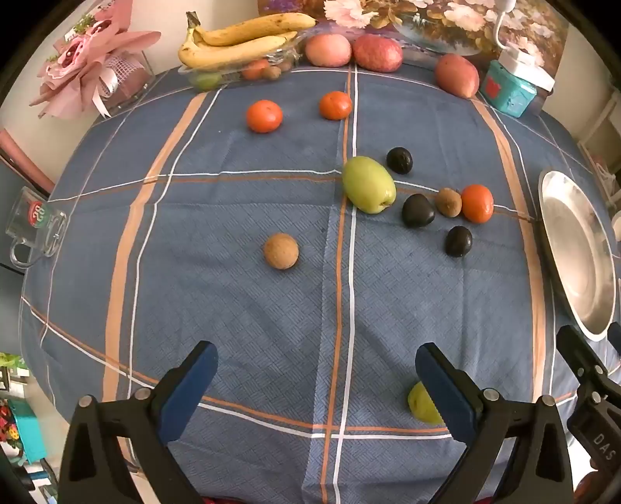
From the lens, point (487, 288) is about 168 mm away.
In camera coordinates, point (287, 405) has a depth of 149 mm.
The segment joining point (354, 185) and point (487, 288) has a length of 145 mm.
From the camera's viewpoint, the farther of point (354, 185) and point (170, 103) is point (170, 103).
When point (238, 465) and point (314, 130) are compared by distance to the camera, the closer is point (238, 465).
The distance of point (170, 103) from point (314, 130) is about 277 mm.
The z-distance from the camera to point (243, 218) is 194 mm.
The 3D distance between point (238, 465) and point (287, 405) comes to 71 mm.
